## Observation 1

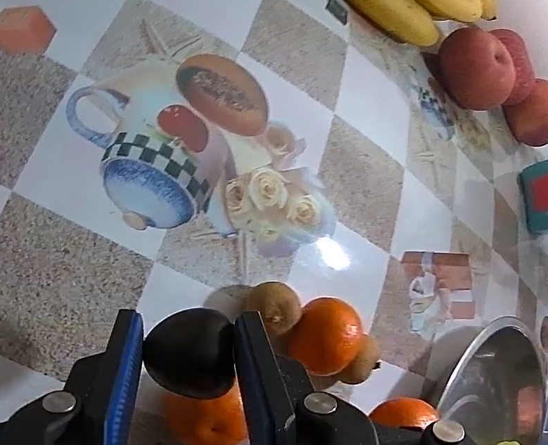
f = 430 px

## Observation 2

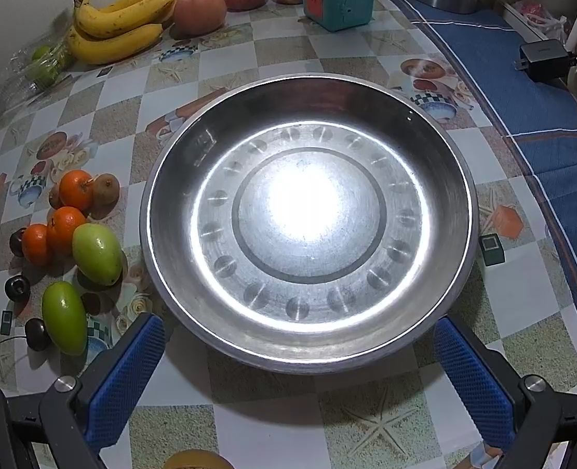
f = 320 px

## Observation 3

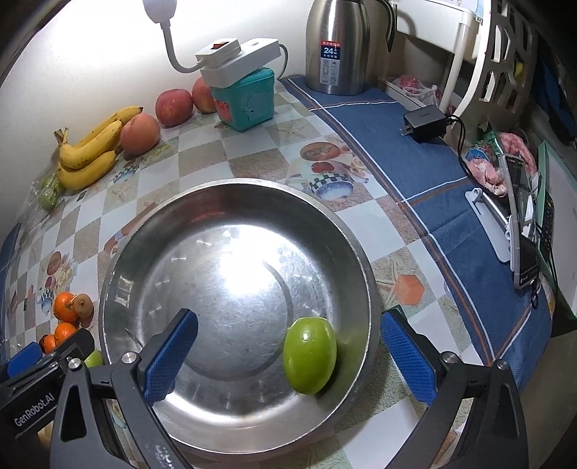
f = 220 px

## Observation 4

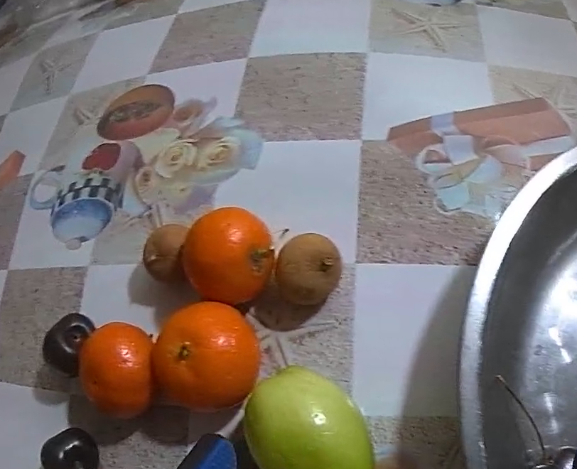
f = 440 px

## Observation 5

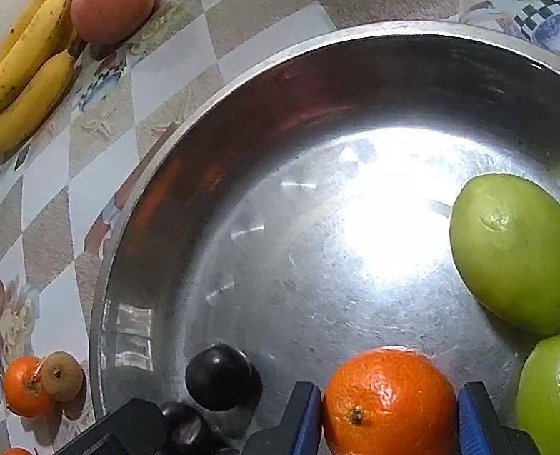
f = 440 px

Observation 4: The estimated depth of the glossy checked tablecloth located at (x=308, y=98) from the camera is 8.6 inches.
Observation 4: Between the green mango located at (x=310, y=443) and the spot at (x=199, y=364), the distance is 1.8 inches.
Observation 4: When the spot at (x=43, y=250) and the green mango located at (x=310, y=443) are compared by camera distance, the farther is the spot at (x=43, y=250).
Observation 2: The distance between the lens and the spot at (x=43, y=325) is 7.6 inches.
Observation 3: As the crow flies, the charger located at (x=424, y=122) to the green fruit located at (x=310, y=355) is 13.6 inches.
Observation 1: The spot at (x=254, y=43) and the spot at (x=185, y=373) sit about 7.2 inches from each other.
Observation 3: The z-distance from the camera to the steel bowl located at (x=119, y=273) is 6.4 inches.
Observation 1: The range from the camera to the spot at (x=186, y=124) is 7.6 inches.
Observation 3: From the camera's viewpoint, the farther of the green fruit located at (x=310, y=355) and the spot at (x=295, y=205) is the spot at (x=295, y=205).
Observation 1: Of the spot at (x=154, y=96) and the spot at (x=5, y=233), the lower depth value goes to the spot at (x=5, y=233).
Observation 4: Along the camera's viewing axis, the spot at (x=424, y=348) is 6.2 inches out.
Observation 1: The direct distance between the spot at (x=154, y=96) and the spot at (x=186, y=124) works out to 0.8 inches.
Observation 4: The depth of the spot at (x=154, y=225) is 8.1 inches.
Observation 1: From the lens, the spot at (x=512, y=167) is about 16.1 inches away.
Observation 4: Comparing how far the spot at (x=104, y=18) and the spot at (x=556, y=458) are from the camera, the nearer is the spot at (x=556, y=458).
